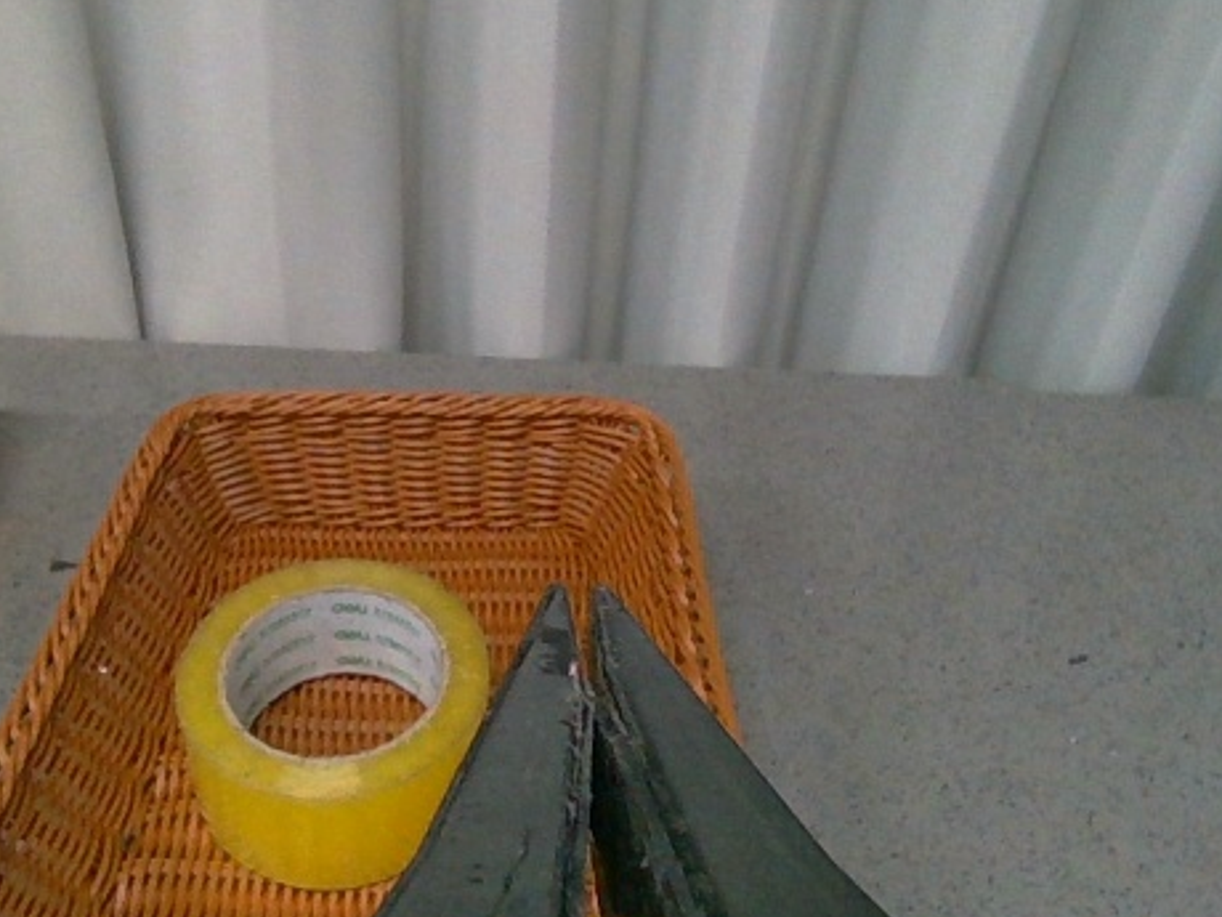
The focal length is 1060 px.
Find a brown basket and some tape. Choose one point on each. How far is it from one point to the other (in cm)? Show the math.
Brown basket: at (75, 878), depth ≈ 34.7 cm
Tape: at (306, 819), depth ≈ 33.5 cm
Gap in the image plane ≈ 8.2 cm
Depth gap = 34.7 - 33.5 = 1.2 cm
Distance = √(gap in the image plane² + depth gap²) = √(8.2² + 1.2²) = 8.3 cm
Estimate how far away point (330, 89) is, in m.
0.598
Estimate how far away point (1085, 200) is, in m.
0.632
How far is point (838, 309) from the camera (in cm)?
69.1
